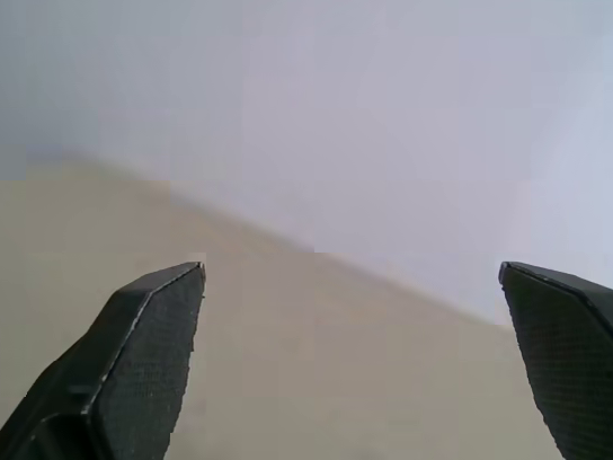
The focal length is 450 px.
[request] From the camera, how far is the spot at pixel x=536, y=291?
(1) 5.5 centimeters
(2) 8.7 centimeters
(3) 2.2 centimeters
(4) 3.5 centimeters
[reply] 2
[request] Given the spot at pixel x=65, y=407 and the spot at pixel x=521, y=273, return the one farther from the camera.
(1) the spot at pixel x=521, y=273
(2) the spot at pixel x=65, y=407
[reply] 1
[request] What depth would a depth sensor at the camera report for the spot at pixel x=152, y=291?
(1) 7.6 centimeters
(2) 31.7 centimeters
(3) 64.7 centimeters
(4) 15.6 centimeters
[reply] 1
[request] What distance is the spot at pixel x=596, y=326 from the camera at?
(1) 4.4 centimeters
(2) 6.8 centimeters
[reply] 2
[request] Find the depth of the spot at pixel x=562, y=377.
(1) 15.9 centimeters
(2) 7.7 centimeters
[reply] 2
